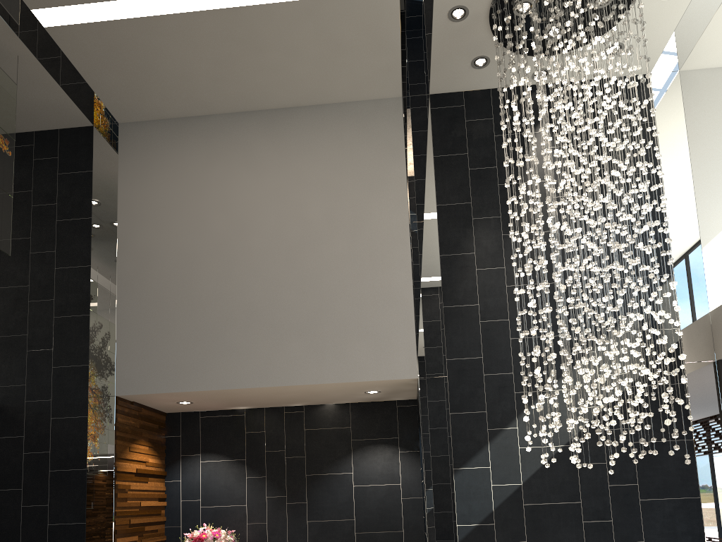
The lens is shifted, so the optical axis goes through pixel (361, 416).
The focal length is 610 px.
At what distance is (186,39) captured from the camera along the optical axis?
5.71 meters

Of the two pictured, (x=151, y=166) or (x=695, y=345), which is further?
(x=151, y=166)

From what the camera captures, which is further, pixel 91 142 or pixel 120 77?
pixel 91 142

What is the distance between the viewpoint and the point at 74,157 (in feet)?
22.6

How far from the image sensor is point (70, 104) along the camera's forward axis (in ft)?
21.5

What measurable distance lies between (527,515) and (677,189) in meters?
3.70

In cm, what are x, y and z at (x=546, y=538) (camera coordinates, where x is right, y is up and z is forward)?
(180, -117, 591)

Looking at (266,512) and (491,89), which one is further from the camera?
(266,512)

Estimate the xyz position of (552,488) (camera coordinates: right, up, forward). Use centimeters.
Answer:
(188, -70, 597)

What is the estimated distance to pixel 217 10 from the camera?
17.7 feet

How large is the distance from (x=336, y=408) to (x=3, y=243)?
3.87 metres

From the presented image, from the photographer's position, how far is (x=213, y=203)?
6666 millimetres

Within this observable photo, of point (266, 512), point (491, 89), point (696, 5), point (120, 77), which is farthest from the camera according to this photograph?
point (266, 512)

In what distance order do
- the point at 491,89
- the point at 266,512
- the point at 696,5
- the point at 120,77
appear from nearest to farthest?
the point at 696,5
the point at 120,77
the point at 491,89
the point at 266,512

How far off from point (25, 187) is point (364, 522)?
547 centimetres

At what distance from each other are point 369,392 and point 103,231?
344cm

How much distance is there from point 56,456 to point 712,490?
21.8 feet

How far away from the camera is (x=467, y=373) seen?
20.3ft

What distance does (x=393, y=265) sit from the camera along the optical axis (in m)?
6.40

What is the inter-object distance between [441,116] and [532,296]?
9.57 feet

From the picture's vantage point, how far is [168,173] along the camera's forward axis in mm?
6762

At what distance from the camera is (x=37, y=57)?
585 cm

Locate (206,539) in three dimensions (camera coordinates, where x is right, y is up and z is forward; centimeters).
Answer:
(-176, -139, 691)
